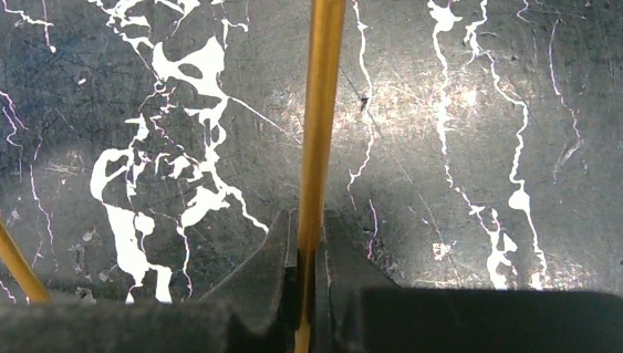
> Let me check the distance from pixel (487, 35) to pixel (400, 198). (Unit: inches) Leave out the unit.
2.6
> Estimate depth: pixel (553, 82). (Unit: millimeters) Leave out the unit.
163
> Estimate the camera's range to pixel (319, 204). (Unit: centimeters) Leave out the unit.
9.6
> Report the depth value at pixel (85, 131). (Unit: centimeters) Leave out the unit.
18.2
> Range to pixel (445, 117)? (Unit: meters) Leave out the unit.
0.167
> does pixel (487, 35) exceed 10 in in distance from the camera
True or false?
False
